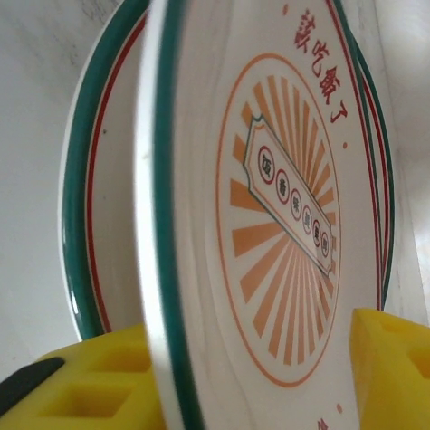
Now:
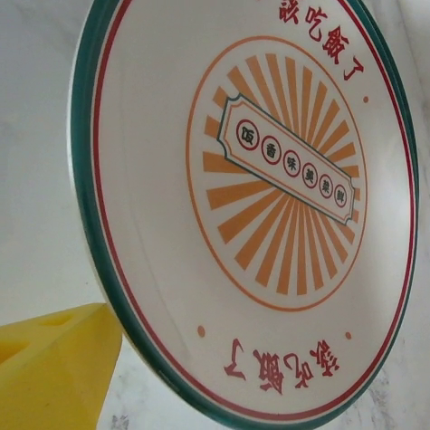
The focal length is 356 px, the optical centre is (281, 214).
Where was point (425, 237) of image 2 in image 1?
[389, 284]
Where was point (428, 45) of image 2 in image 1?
[407, 95]
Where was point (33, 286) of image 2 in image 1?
out of view
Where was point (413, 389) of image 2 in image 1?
out of view
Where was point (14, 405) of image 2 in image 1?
on the gripper
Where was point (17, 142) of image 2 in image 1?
out of view
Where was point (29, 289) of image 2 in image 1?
out of view
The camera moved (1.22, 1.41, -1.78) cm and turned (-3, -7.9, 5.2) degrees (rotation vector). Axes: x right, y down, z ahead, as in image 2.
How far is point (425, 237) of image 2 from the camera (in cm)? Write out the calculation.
Same point in image 1: (389, 284)
Lens distortion: small
Corrected for the turn = (389, 284) rotated by (3, 7.9, -5.2) degrees = (450, 255)
Shift in x = 450 - 425 = 25 px
Pixels from centre = 450 - 281 = 169 px
Depth = (focal length × move right - pixels from centre × move ahead) / shift = (356 × 1.22 - 169 × (-1.78)) / 25 = (434.32 - (-300.82)) / 25 = 735.14 / 25 = 29.4 cm
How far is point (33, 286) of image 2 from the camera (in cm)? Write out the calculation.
Same point in image 1: out of view, so can't triangulate
Depth by eye ≈ 10.3 cm
